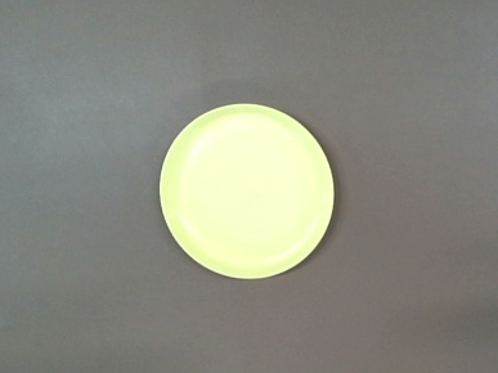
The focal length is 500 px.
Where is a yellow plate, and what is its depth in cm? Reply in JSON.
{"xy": [246, 187], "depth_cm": 53.5}
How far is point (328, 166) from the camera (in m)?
0.518
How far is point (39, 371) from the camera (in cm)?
58.7
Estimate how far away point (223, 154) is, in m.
0.527
